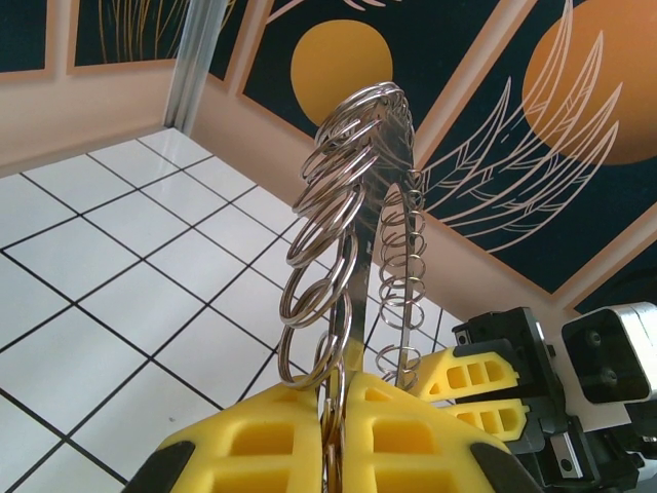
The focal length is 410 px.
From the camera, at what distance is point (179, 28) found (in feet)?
2.23

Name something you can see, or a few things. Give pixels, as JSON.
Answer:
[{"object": "keyring", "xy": [342, 275]}]

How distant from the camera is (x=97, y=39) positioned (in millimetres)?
550

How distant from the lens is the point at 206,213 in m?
0.62

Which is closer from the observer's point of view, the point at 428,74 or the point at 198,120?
the point at 428,74

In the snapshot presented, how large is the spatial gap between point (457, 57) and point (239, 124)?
403 millimetres

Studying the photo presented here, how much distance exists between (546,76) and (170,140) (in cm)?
61.1

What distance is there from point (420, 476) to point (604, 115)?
2.180ft

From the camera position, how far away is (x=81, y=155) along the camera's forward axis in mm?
589

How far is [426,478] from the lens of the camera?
5.9 cm

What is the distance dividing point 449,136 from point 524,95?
0.12 metres

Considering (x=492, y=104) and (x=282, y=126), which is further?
(x=282, y=126)

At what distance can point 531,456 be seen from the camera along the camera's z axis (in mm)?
224

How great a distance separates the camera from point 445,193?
0.69 metres

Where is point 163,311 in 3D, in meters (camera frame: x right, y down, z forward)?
(-0.187, 0.072, 0.464)

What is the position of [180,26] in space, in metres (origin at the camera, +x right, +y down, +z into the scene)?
(-0.246, -0.373, 0.675)

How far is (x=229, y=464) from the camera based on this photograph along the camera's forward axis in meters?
0.06

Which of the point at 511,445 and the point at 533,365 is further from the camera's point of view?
the point at 533,365
